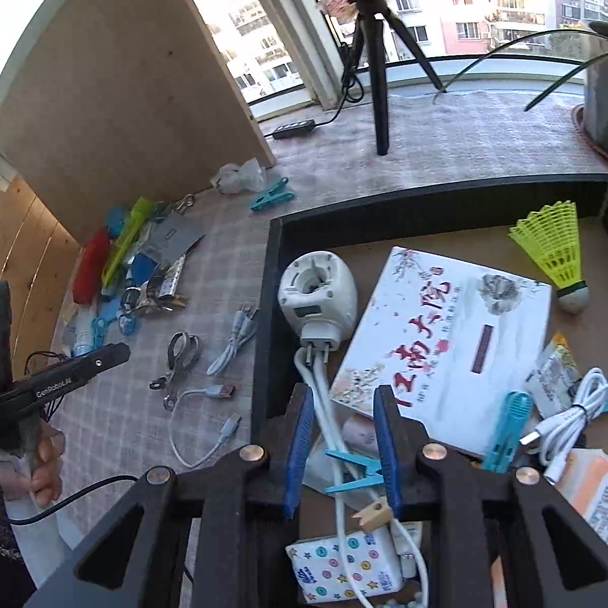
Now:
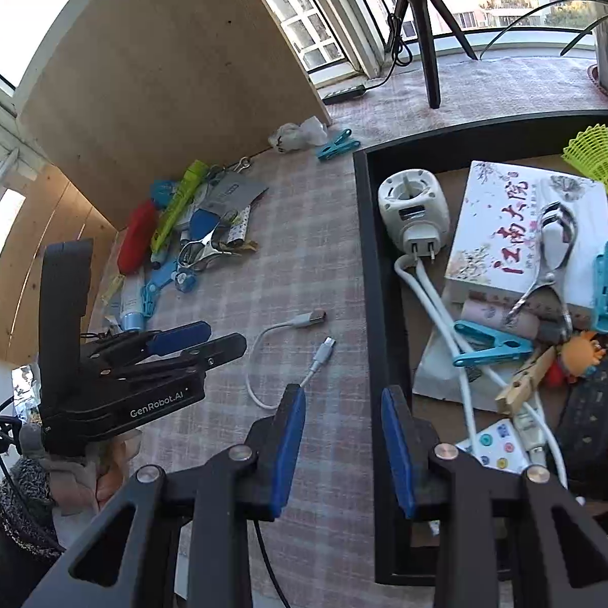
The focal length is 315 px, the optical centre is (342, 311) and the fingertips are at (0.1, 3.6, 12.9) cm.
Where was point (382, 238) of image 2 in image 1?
[280, 329]
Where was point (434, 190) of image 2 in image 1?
[335, 286]
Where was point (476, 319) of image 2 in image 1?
[354, 442]
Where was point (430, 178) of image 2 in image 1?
[336, 266]
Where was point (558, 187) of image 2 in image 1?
[488, 293]
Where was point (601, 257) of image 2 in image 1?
[511, 397]
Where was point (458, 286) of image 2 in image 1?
[341, 407]
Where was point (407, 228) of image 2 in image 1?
[304, 324]
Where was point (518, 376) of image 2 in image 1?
[382, 499]
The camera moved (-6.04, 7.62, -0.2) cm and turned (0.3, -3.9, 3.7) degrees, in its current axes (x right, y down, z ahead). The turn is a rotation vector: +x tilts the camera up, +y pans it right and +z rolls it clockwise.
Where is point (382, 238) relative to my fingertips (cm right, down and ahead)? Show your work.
In image 1: (280, 329)
Lens distortion: small
Corrected for the turn = (280, 329) rotated by (-0.3, 3.9, -3.7) degrees = (303, 334)
Parallax in y = 334 - 238 = 96 px
Pixels from centre = 334 - 311 = 23 px
Depth = (focal length * move down - pixels from centre * move ahead) / parallax = (315 * 7.62 - 23 * (-0.2)) / 96 = (2400.3 - (-4.6)) / 96 = 2404.9 / 96 = 25.1 cm
Right of the camera ≈ 3.3 cm
Down from the camera ≈ -6.0 cm
From the fingertips = (right, down, depth) - fingertips = (3.3, -6.0, 25.1) - (0.1, 3.6, 12.9) = (3.2, -9.6, 12.2) cm
Would closing now pinch that exact spot? no
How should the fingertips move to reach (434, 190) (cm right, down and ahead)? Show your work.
In image 1: (335, 286)
Lens distortion: too large to triangulate
Depth ≈ 21.6 cm
Right of the camera ≈ 6.9 cm
Down from the camera ≈ -9.1 cm
From the fingertips = (right, down, depth) - fingertips = (6.9, -9.1, 21.6) - (0.1, 3.6, 12.9) = (6.8, -12.7, 8.7) cm
Would closing now pinch that exact spot? no
